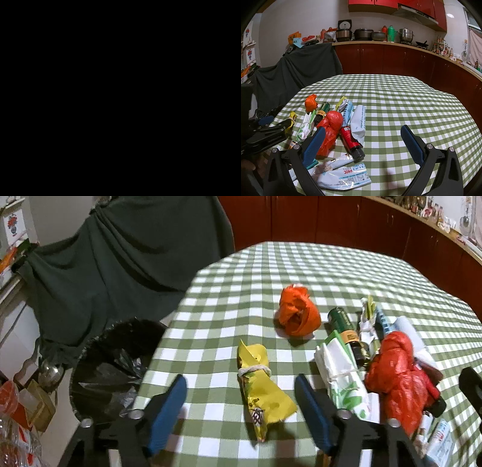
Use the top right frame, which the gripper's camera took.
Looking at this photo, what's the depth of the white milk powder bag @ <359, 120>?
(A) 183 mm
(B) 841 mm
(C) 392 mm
(A) 183 mm
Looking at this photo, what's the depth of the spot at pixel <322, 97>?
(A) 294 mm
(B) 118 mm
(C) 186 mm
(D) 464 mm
(A) 294 mm
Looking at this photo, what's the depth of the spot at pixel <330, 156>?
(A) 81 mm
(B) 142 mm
(B) 142 mm
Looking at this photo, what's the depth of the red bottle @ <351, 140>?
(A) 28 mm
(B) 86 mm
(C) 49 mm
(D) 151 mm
(D) 151 mm
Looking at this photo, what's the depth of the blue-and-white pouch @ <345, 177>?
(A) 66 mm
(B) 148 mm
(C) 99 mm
(C) 99 mm
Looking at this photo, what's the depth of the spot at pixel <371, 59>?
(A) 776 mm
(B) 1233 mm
(B) 1233 mm
